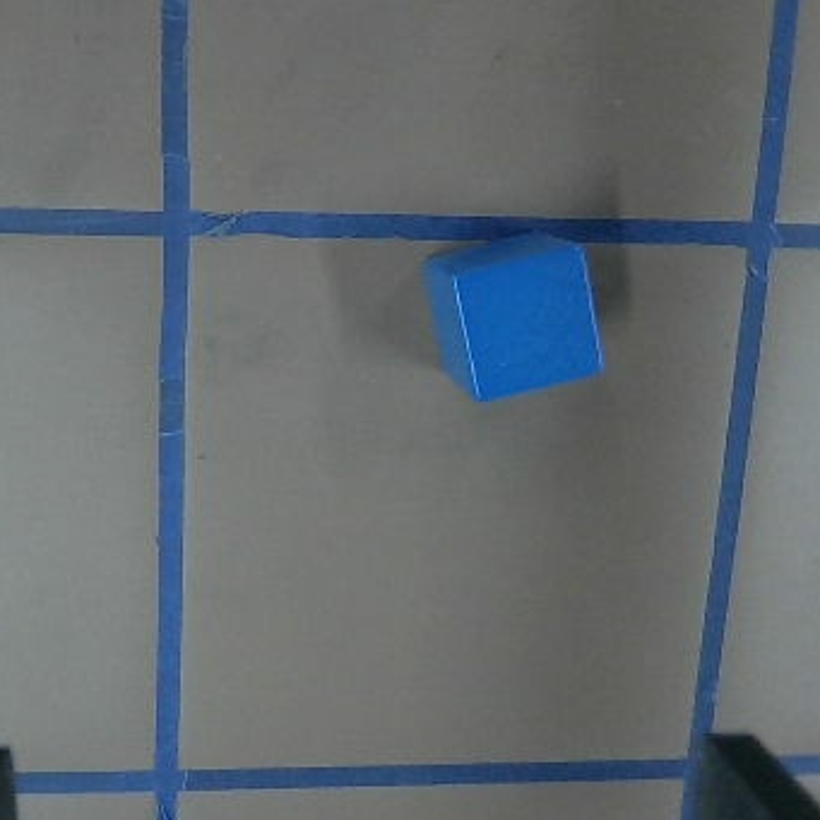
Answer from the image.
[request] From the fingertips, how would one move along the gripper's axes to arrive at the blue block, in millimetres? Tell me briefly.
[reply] Move 76 millimeters to the right, 52 millimeters up and 245 millimeters forward.
